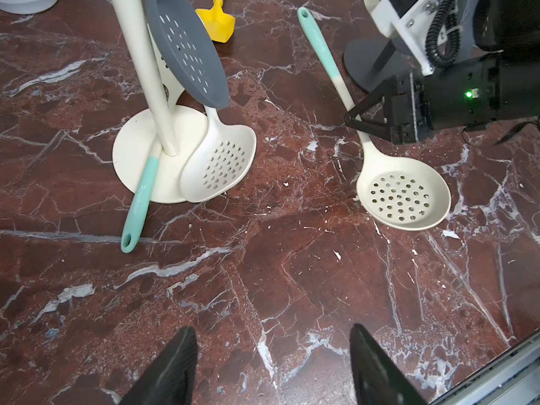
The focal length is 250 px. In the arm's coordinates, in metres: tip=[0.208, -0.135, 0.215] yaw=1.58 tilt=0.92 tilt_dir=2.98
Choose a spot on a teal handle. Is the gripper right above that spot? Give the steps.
Teal handle: at (140, 202)
Going straight down, the gripper lands at: (232, 327)
Error right in the image ~ -0.115 m
Error up in the image ~ 0.122 m
Image right, in the arm's axes = (cos(yaw), sin(yaw)) = (cos(1.58), sin(1.58)) = (-0.009, 1.000)
Image up, in the arm's axes = (-sin(yaw), cos(yaw)) = (-1.000, -0.009)
Move = error right * image right + error up * image up = -0.115 * (-0.009, 1.000) + 0.122 * (-1.000, -0.009) = (-0.121, -0.116) m
New position = tip + move = (0.208, -0.135) + (-0.121, -0.116) = (0.087, -0.251) m
Distance to move = sqrt((-0.121)**2 + (-0.116)**2) = 0.168 m
Lined up (within 0.02 m)? 0.168 >= 0.02, so no
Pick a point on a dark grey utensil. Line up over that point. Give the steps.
Dark grey utensil: at (180, 35)
Going straight down, the gripper lands at: (232, 327)
Error right in the image ~ -0.070 m
Error up in the image ~ 0.211 m
Image right, in the arm's axes = (cos(yaw), sin(yaw)) = (cos(1.58), sin(1.58)) = (-0.009, 1.000)
Image up, in the arm's axes = (-sin(yaw), cos(yaw)) = (-1.000, -0.009)
Move = error right * image right + error up * image up = -0.070 * (-0.009, 1.000) + 0.211 * (-1.000, -0.009) = (-0.210, -0.072) m
New position = tip + move = (0.208, -0.135) + (-0.210, -0.072) = (-0.002, -0.207) m
Distance to move = sqrt((-0.210)**2 + (-0.072)**2) = 0.222 m
Lined up to begin with (within 0.02 m)? 0.222 >= 0.02, so no
